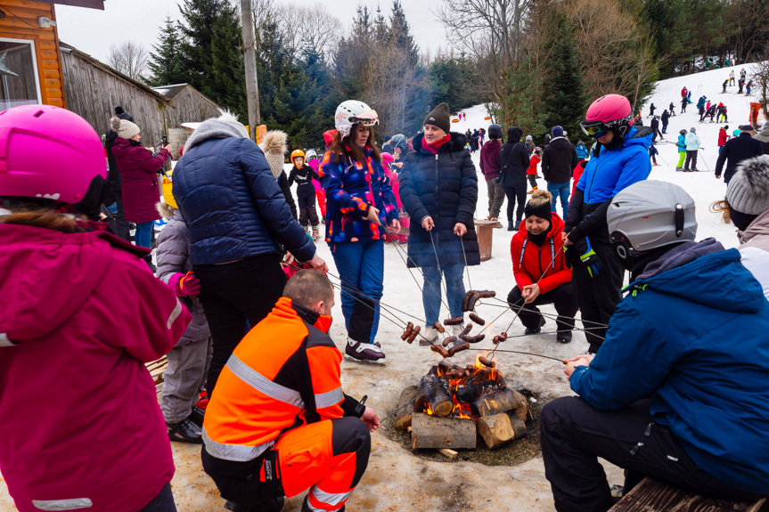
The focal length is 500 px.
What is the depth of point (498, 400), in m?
3.383
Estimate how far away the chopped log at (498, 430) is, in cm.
318.9
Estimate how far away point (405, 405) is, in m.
3.556
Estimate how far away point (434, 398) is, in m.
3.443
